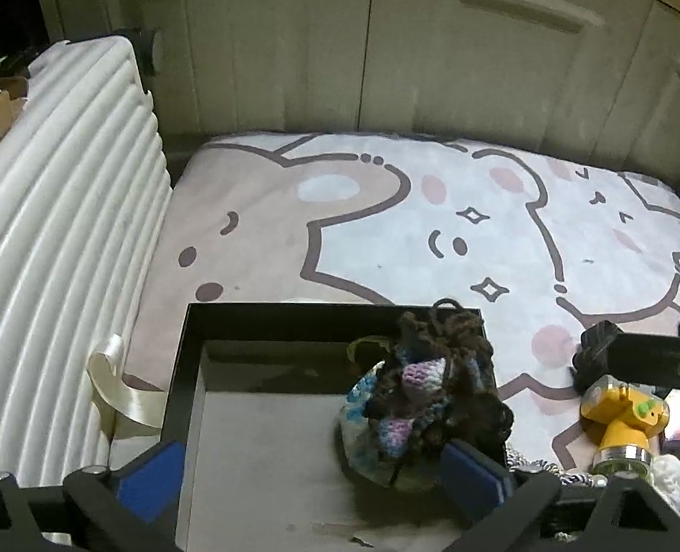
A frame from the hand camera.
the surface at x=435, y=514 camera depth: 0.256 m
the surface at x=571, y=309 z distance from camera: 0.383 m
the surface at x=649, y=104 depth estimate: 0.492 m
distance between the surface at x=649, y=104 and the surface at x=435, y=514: 0.617 m
